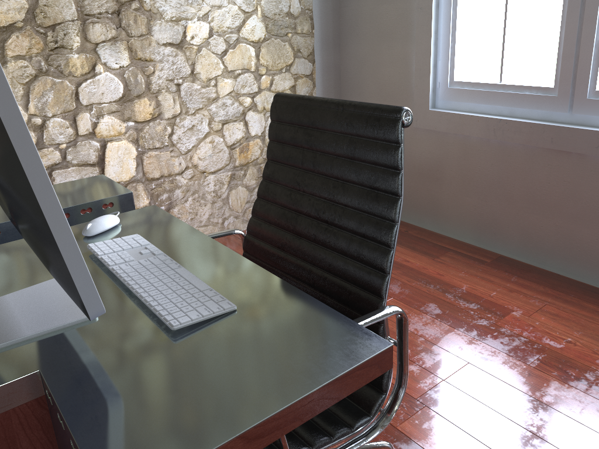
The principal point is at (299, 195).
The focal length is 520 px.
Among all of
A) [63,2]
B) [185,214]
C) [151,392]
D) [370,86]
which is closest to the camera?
[151,392]

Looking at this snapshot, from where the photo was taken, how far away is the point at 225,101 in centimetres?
288

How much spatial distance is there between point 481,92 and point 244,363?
233cm

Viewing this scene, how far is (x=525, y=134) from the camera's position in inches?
97.4

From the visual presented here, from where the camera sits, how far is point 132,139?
261cm

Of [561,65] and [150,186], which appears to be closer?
[561,65]

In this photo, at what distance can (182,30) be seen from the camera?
264 cm

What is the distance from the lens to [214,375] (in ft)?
2.35

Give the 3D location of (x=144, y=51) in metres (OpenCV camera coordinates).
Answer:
(-0.76, -0.71, 2.54)

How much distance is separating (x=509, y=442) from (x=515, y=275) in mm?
1084

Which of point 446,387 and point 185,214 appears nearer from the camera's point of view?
point 446,387

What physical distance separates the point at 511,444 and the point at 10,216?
4.75ft

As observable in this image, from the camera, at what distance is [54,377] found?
0.73 meters

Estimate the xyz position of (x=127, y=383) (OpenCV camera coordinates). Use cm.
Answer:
(-23, 26, 71)

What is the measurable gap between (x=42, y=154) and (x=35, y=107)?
0.21 m

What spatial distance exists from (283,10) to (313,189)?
2078 millimetres

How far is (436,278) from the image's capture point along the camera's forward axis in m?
2.46

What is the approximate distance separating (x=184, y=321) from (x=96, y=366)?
0.47 feet

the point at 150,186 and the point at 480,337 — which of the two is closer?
the point at 480,337

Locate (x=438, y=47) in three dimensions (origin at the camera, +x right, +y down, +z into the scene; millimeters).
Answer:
(764, -817, 2849)

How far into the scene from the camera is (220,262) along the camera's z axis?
1053 millimetres

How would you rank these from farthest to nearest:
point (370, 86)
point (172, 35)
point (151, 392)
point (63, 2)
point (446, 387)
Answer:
point (370, 86) > point (172, 35) > point (63, 2) > point (446, 387) > point (151, 392)

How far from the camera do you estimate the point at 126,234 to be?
4.01 ft
